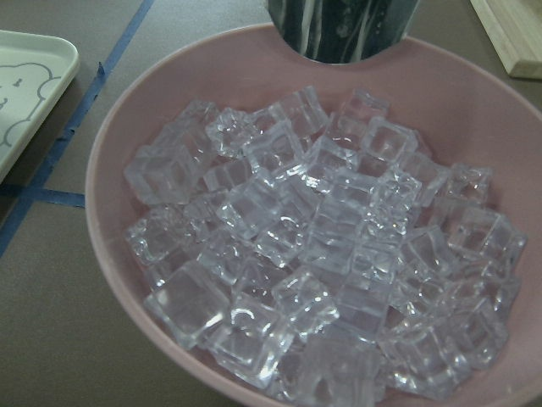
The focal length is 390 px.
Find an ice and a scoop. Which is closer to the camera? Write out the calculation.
Ice: at (189, 303), depth ≈ 14.9 cm
Scoop: at (330, 31), depth ≈ 19.8 cm
Compare the depths: 14.9 < 19.8
Closer to the camera: ice
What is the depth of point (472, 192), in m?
0.204
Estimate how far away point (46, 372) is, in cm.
19.2
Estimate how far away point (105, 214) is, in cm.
14.6
